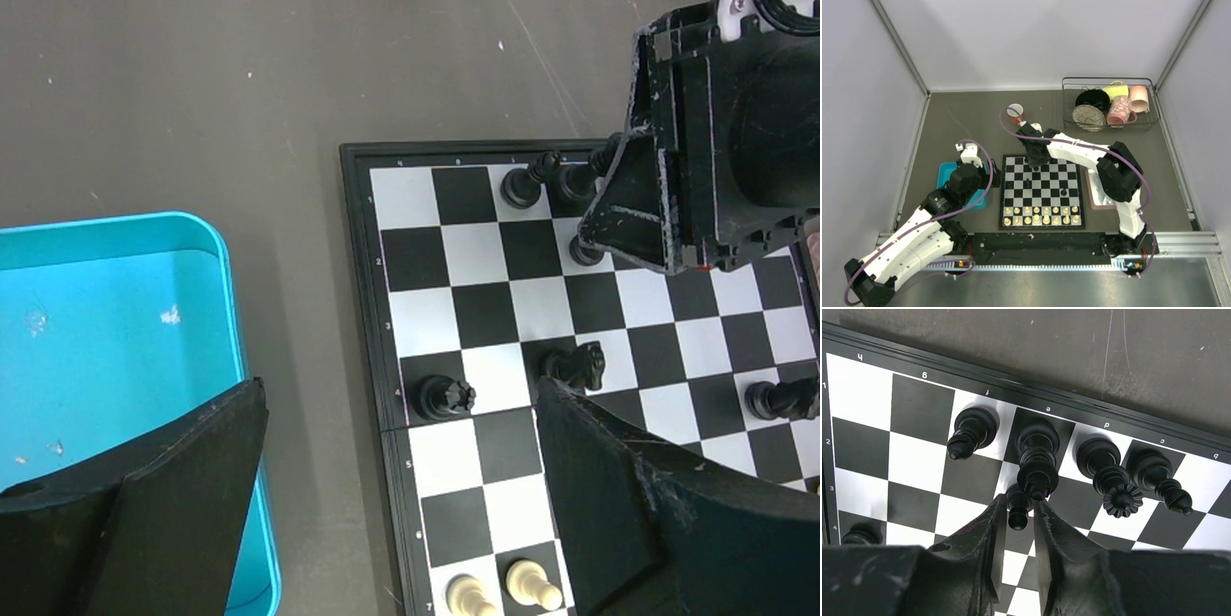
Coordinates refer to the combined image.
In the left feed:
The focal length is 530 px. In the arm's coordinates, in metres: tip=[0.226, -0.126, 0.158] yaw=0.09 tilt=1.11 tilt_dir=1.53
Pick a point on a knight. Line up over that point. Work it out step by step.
Knight: pixel (575, 365)
Spot straight below the gripper: (333, 417)
Gap right in the image ≈ 0.119 m
Gap up in the image ≈ 0.025 m
Image right, in the arm's axes = (cos(yaw), sin(yaw)) = (cos(0.09), sin(0.09)) = (0.996, 0.090)
Image up, in the arm's axes = (-sin(yaw), cos(yaw)) = (-0.090, 0.996)
Move = gap right × image right + gap up × image up = 0.119 × (0.996, 0.090) + 0.025 × (-0.090, 0.996) = (0.116, 0.036) m
Target = tip + move = (0.226, -0.126) + (0.116, 0.036) = (0.342, -0.090) m
Length of the move = √(0.116² + 0.036²) = 0.121 m
Lined up already (within 0.02 m)? 0.121 ≥ 0.02, so no
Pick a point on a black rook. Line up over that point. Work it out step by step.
Black rook: pixel (446, 396)
Spot straight below the gripper: (333, 417)
Gap right in the image ≈ 0.051 m
Gap up in the image ≈ 0.009 m
Image right, in the arm's axes = (cos(yaw), sin(yaw)) = (cos(0.09), sin(0.09)) = (0.996, 0.090)
Image up, in the arm's axes = (-sin(yaw), cos(yaw)) = (-0.090, 0.996)
Move = gap right × image right + gap up × image up = 0.051 × (0.996, 0.090) + 0.009 × (-0.090, 0.996) = (0.050, 0.014) m
Target = tip + move = (0.226, -0.126) + (0.050, 0.014) = (0.276, -0.112) m
Length of the move = √(0.050² + 0.014²) = 0.052 m
Lined up already (within 0.02 m)? 0.052 ≥ 0.02, so no
